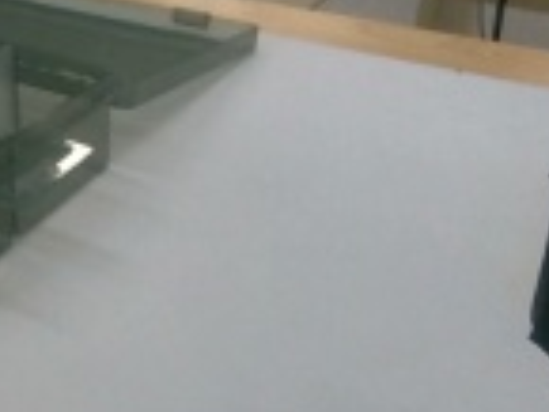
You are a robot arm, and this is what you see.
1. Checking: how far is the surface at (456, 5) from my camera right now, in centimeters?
162.6 centimeters
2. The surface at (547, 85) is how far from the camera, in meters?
0.442 meters
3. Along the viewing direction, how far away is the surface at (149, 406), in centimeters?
22.2 centimeters
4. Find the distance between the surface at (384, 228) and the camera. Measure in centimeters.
30.4 centimeters
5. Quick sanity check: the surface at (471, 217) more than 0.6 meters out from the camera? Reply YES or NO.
NO
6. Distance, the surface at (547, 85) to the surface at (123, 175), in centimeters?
22.8 centimeters
